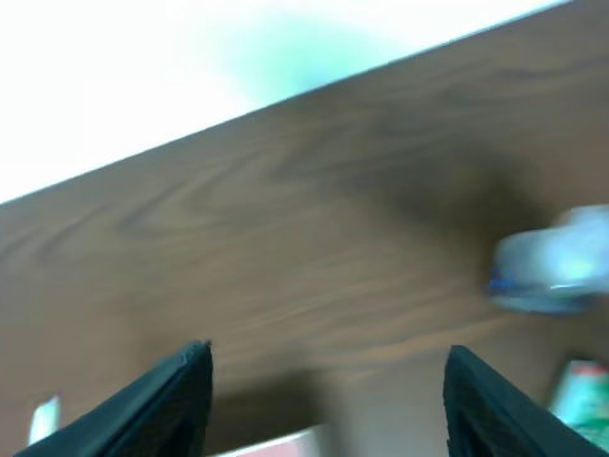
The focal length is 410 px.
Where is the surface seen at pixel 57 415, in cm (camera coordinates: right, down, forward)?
(-26.3, 20.0, 45.0)

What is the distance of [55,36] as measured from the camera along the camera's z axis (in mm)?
381

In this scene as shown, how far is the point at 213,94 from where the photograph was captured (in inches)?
19.45

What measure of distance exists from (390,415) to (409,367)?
4.7 cm

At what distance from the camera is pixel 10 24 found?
0.363 m

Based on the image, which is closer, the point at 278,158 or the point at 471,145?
the point at 471,145

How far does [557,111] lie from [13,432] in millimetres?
696

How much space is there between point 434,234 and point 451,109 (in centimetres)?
15.9

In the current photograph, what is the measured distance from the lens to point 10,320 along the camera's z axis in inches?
19.93

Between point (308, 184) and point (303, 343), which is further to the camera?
point (308, 184)

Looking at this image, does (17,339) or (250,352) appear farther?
(17,339)

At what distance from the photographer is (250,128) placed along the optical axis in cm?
53.1

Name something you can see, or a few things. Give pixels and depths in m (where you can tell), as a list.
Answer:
- small clear bottle (571,258)
- green packet (590,405): 0.325 m

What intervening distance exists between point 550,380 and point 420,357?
0.115m

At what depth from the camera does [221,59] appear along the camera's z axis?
0.448 meters

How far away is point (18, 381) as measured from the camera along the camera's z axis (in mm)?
475

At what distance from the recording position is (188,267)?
18.91 inches

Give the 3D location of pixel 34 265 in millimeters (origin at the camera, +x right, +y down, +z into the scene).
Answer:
(-337, 47, 528)
